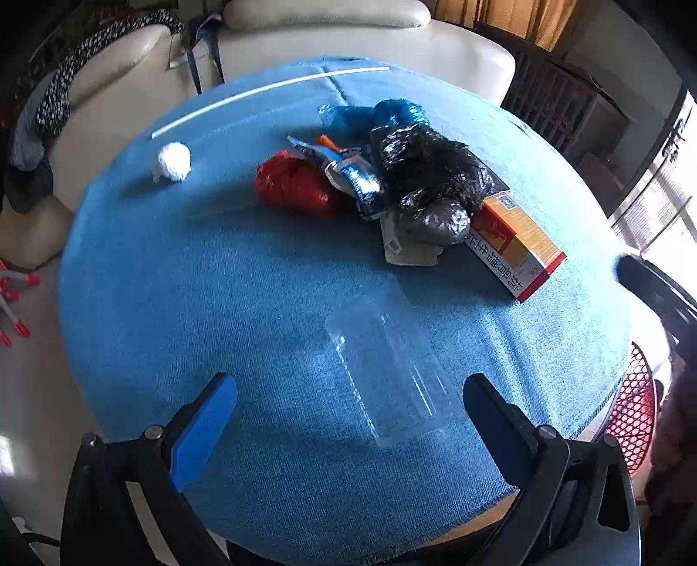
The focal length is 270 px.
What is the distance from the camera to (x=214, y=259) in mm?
196

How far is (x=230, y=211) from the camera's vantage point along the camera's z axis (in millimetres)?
220

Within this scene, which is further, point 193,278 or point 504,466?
point 193,278

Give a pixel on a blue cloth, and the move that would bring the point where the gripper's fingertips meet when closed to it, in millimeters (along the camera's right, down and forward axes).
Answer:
(218, 283), offset (-99, -47, 56)

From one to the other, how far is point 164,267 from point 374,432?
0.209m

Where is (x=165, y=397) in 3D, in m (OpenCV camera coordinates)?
(-0.126, 0.068, 0.144)

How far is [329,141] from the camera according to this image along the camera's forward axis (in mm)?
225

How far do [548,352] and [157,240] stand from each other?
0.368m

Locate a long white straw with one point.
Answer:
[264, 89]

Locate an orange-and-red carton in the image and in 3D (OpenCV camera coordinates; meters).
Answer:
(515,239), at (0.126, -0.045, 0.171)

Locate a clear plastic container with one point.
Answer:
[388,369]

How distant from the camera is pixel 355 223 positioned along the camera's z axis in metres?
0.222

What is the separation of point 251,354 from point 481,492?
185 millimetres

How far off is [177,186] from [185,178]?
1.4cm

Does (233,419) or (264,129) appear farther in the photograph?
(264,129)

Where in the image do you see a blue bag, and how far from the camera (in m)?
[375, 114], 0.248 m

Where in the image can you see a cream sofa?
(348,38)

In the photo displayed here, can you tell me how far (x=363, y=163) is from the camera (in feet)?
0.604

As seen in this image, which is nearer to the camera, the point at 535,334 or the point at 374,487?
the point at 374,487

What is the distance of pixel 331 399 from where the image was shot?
6.17 inches

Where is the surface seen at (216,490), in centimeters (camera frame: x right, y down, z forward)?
(-8.3, 12.1, 12.1)

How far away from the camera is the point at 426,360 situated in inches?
6.80

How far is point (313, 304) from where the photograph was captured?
185mm
